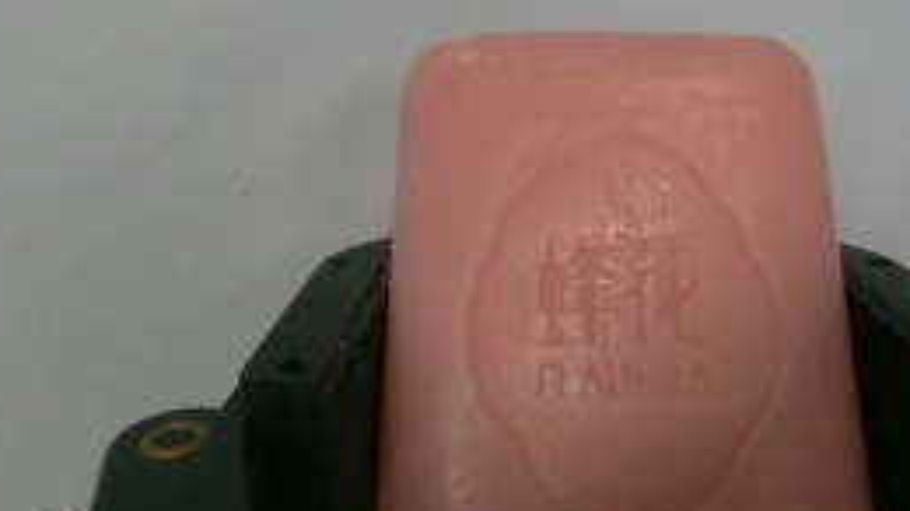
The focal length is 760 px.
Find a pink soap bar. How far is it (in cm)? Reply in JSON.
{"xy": [628, 505], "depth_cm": 6.9}
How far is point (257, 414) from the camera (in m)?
0.066
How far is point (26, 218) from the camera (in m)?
0.116
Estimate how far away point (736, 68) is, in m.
0.080
